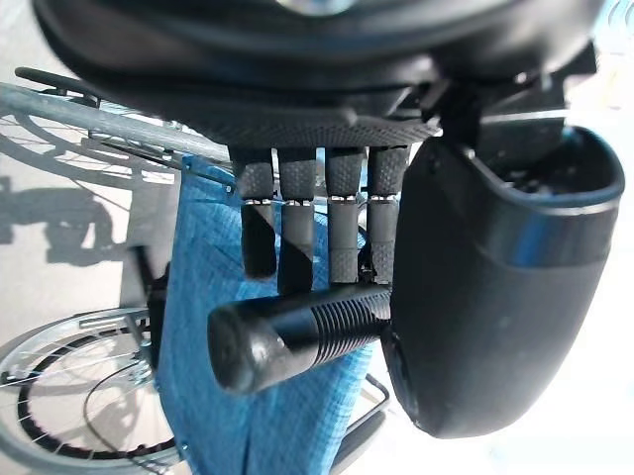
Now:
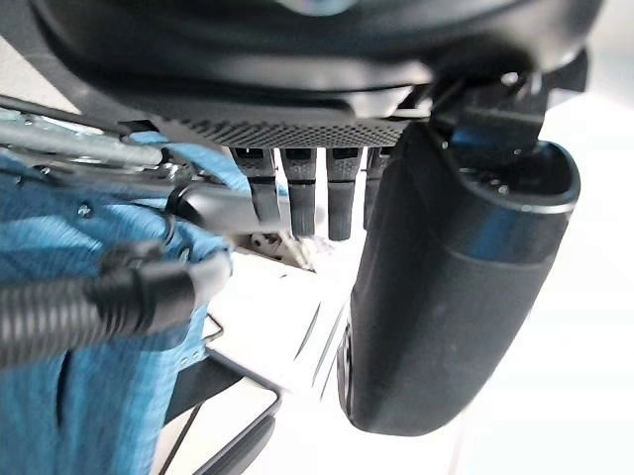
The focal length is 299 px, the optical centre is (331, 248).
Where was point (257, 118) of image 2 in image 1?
on the gripper
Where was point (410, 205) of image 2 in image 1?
on the gripper
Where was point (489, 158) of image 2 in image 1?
on the gripper
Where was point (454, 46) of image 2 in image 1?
on the gripper
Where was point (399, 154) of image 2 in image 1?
on the gripper
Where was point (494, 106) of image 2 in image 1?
on the gripper
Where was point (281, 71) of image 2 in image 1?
moved
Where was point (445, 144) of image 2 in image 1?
on the gripper
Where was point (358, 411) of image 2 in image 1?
on the gripper
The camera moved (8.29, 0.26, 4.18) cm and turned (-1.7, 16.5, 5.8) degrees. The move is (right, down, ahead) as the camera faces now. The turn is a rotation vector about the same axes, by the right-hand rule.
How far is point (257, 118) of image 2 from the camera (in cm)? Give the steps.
In image 1: it moves with the camera, so can't triangulate
Depth by eye ≈ 6.8 cm
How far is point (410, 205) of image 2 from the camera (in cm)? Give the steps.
In image 1: it moves with the camera, so can't triangulate
Depth by eye ≈ 5.7 cm
